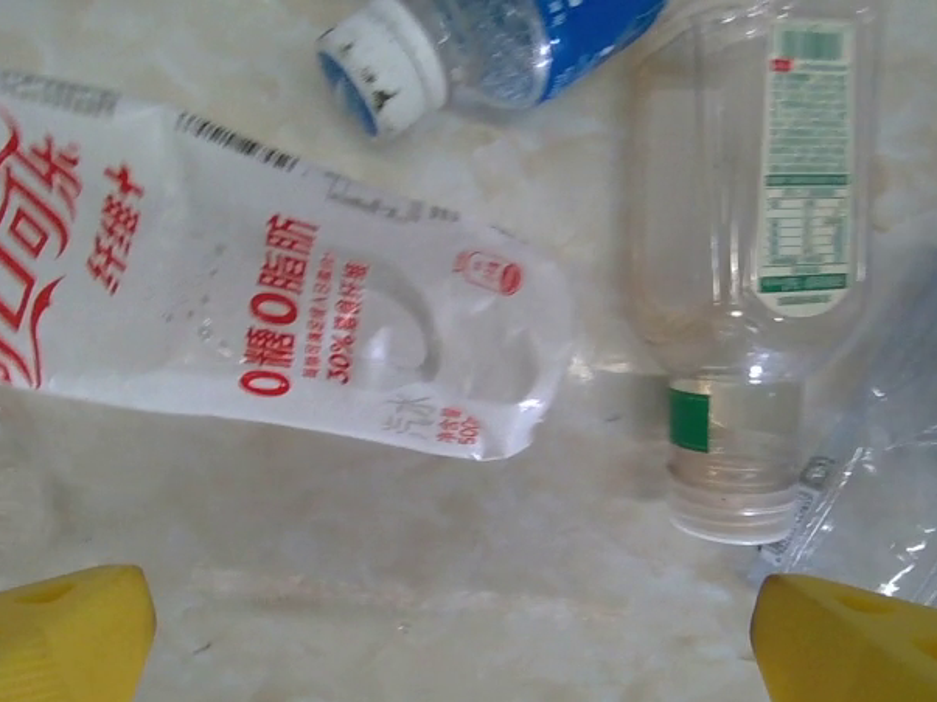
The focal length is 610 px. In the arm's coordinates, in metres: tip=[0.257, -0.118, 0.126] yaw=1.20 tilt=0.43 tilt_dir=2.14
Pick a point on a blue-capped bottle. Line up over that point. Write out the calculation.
Blue-capped bottle: at (401, 61)
Spot straight below the gripper: (363, 442)
Offset right in the image ≈ 0.005 m
Offset up in the image ≈ 0.105 m
Image right, in the arm's axes = (cos(yaw), sin(yaw)) = (cos(1.20), sin(1.20)) = (0.362, 0.932)
Image up, in the arm's axes = (-sin(yaw), cos(yaw)) = (-0.932, 0.362)
Move = offset right × image right + offset up × image up = 0.005 × (0.362, 0.932) + 0.105 × (-0.932, 0.362) = (-0.096, 0.043) m
New position = tip + move = (0.257, -0.118) + (-0.096, 0.043) = (0.161, -0.075) m
Length of the move = √((-0.096)² + 0.043²) = 0.105 m
Lined up to begin with (within 0.02 m)? 0.105 ≥ 0.02, so no
